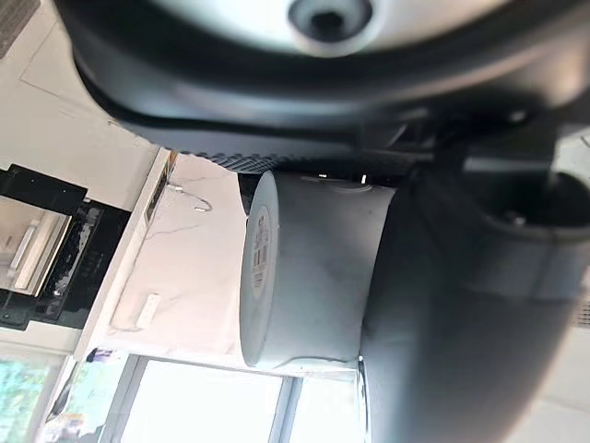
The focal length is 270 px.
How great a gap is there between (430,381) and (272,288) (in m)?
0.039

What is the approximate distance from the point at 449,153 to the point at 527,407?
0.050m

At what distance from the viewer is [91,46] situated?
0.145ft

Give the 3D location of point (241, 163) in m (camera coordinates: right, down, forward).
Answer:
(-0.019, -0.020, 0.079)

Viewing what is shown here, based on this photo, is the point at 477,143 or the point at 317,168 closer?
the point at 477,143

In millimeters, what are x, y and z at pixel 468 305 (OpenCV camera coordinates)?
(27, 12, 47)

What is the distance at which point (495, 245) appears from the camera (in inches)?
1.63

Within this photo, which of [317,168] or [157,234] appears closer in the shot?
[317,168]

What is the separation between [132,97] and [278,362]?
0.220 ft

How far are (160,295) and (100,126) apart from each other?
2.812ft

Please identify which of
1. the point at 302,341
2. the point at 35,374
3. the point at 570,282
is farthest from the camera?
the point at 35,374

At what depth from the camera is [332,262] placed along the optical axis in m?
0.070

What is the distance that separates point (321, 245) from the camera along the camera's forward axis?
0.071 m

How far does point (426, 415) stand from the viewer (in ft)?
0.186

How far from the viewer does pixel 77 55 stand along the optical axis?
0.155 feet

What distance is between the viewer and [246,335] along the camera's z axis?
0.283 ft

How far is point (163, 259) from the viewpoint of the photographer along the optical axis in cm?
142.1

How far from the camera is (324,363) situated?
7.1cm

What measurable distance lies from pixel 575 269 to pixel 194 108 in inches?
2.73

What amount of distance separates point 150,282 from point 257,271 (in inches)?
59.99

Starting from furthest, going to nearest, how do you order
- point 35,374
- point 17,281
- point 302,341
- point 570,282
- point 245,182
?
1. point 35,374
2. point 17,281
3. point 245,182
4. point 302,341
5. point 570,282

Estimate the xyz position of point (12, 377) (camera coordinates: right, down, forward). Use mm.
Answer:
(-1210, 582, 1099)

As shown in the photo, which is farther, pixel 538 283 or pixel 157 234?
pixel 157 234
